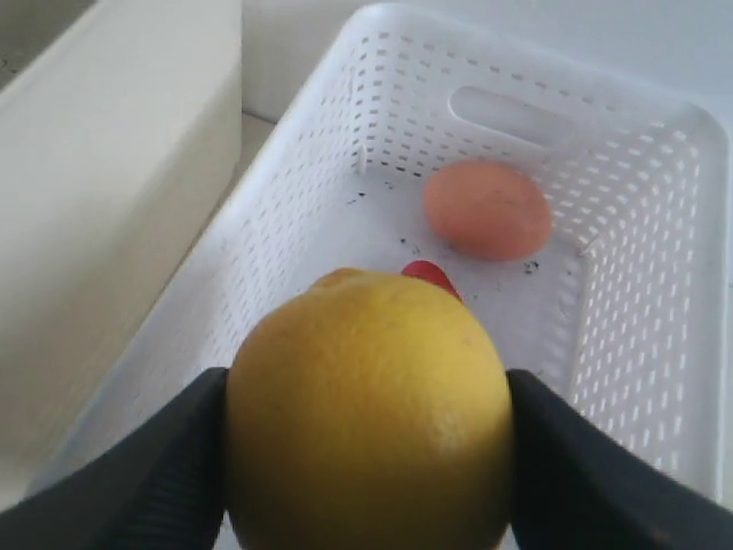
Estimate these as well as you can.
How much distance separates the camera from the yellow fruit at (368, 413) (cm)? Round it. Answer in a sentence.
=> From where the picture was taken, the yellow fruit at (368, 413) is about 8 centimetres away.
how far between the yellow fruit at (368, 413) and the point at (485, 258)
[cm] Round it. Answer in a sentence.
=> The yellow fruit at (368, 413) and the point at (485, 258) sit about 18 centimetres from each other.
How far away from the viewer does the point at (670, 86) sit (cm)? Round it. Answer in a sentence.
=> Along the camera's viewing axis, the point at (670, 86) is 21 centimetres out.
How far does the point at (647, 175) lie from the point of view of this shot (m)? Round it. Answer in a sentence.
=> Along the camera's viewing axis, the point at (647, 175) is 0.23 metres out.
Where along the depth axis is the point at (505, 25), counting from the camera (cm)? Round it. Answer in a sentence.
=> The point at (505, 25) appears at a camera distance of 21 centimetres.
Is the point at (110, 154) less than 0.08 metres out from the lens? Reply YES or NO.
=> NO
